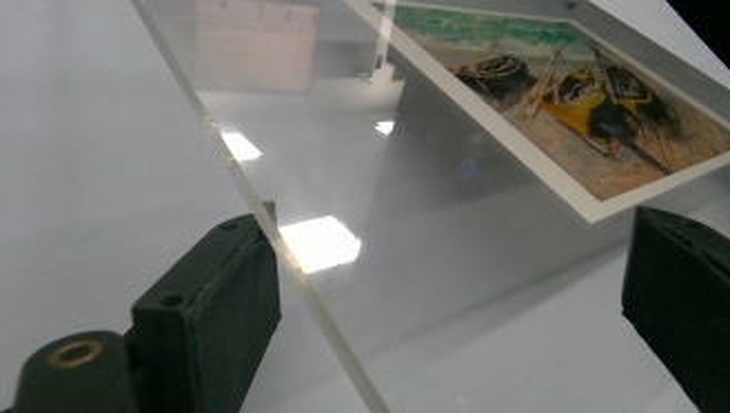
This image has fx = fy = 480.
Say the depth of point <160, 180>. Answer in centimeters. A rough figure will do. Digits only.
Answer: 14
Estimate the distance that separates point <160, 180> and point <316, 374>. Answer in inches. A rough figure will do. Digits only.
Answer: 3
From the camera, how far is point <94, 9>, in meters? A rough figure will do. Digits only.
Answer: 0.17
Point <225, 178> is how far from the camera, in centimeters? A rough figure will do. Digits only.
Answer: 15
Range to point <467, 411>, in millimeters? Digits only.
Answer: 130
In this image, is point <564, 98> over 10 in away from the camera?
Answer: No.
